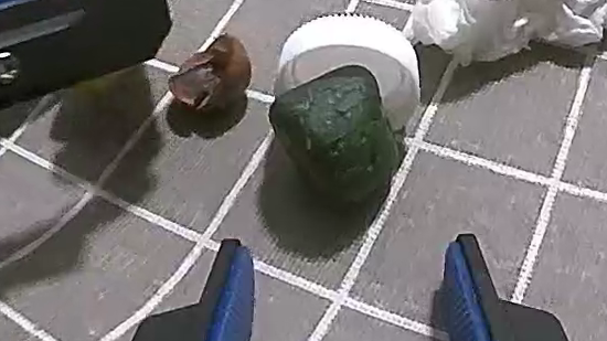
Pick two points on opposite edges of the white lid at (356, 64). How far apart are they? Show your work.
Physical size ≈ 2.9 cm
Endpoints: (284, 44), (420, 83)
Size in pixels = √((420 − 284)² + (83 − 44)²) = 141 px
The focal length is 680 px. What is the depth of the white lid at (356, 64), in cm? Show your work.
Distance from the camera = focal length × physical size ÷ size in pixels = 680 × 2.9 ÷ 141 = 14.0 cm
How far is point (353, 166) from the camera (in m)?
0.130
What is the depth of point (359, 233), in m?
0.138
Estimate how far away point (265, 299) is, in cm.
12.9
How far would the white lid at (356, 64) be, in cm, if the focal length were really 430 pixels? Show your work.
Distance from the camera = focal length × physical size ÷ size in pixels = 430 × 2.9 ÷ 141 = 8.8 cm
